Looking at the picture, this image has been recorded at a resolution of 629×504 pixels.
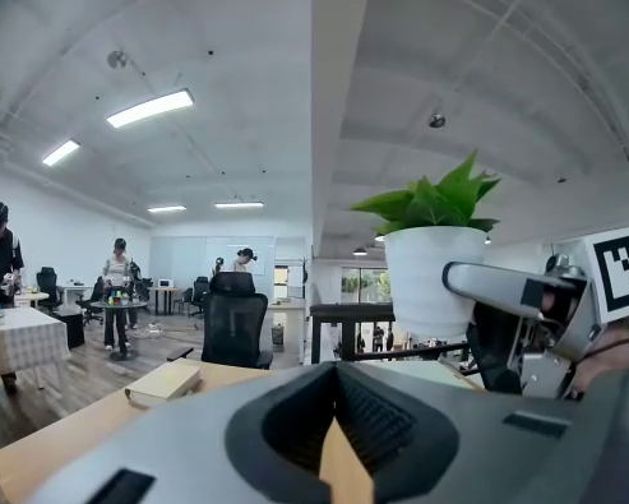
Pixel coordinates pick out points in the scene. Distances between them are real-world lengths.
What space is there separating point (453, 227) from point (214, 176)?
5.457 metres

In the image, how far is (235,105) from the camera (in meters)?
2.466

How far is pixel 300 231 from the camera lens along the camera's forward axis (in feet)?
18.227

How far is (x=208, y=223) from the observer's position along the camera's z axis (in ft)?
17.501

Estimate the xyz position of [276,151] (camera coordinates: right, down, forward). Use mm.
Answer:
(-791, -2054, 3687)

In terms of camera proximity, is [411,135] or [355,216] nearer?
[411,135]

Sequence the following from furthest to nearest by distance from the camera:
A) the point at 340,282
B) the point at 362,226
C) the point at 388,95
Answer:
the point at 340,282, the point at 362,226, the point at 388,95

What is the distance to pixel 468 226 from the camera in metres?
0.144

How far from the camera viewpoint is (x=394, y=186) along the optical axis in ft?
14.657

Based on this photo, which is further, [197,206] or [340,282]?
[340,282]

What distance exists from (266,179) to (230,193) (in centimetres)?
131.2

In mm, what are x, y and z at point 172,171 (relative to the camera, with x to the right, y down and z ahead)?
(-3499, -2024, 4061)

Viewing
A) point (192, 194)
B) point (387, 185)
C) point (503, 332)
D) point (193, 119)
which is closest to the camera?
point (503, 332)

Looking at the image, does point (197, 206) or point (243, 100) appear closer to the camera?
point (243, 100)

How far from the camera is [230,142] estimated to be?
3332mm

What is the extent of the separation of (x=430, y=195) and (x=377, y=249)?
7.169 m

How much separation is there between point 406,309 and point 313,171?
5.989ft

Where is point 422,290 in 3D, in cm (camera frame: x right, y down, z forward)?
(9.5, 3.3, 15.1)

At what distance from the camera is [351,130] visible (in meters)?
2.961

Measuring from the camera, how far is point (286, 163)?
4.122 metres

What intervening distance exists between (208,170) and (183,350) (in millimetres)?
4439

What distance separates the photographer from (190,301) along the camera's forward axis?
4.755m

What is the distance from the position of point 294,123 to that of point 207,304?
303.4cm
